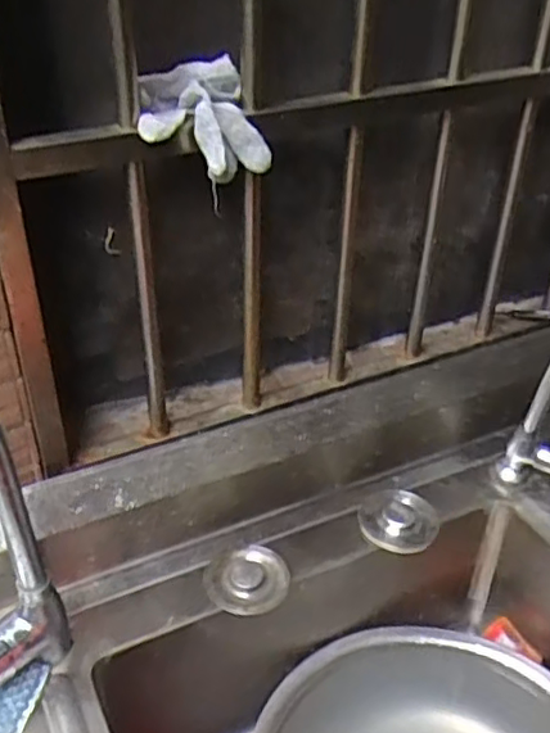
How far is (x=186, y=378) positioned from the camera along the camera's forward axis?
2.685ft

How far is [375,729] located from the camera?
82.3 cm

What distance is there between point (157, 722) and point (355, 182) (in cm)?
58.9

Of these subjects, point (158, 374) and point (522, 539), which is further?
point (522, 539)

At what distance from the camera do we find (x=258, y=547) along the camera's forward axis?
752 millimetres

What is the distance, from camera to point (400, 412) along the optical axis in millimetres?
803

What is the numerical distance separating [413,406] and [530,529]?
0.635 feet

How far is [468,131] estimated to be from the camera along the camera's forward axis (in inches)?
29.77

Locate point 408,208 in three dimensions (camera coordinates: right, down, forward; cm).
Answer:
(14.5, -17.3, 80.7)

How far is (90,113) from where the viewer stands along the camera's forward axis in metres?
0.601

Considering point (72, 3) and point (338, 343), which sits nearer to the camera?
point (72, 3)

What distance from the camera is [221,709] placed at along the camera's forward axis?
0.814 meters

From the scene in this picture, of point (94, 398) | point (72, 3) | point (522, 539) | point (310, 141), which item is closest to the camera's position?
point (72, 3)

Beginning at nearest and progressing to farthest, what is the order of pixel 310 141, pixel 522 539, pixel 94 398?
pixel 310 141
pixel 94 398
pixel 522 539

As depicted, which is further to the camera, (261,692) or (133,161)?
(261,692)

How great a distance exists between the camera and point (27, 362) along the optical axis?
621 millimetres

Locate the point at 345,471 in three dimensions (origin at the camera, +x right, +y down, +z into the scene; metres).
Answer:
(0.077, 0.116, 0.808)

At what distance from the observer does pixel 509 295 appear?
0.981m

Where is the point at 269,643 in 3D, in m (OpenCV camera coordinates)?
(-0.007, 0.308, 0.808)

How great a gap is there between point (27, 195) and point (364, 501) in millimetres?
466

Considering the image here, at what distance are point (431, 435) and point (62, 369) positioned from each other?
0.417m

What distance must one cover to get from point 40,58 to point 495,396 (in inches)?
23.61

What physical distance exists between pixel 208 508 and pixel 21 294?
0.291 meters
